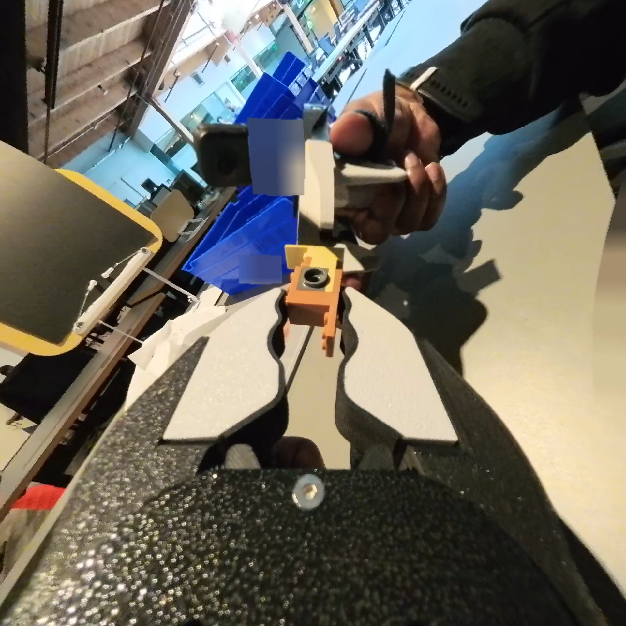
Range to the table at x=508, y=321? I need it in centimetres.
17.2

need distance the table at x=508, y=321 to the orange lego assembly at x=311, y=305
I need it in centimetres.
14.1

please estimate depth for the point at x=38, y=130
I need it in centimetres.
425.6

